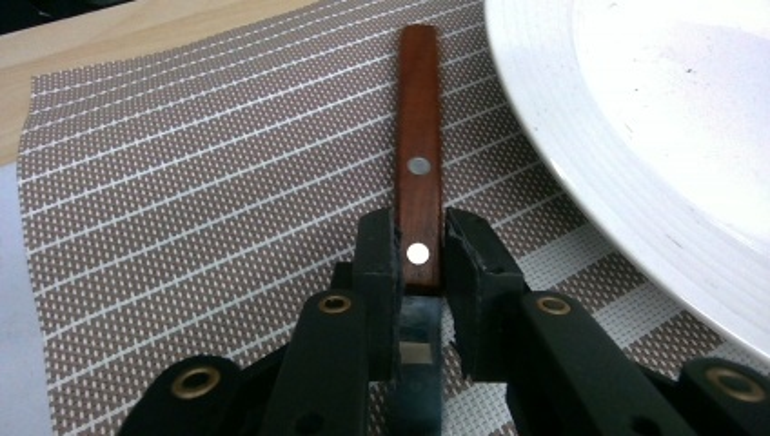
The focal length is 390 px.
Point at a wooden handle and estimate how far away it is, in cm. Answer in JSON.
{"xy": [418, 137], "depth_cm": 11.0}
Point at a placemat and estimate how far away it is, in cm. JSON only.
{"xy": [207, 157], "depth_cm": 12.5}
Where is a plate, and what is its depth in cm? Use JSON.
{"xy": [634, 77], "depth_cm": 13.5}
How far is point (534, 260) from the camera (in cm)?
11.3
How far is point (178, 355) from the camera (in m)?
0.100
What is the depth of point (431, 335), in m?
0.086
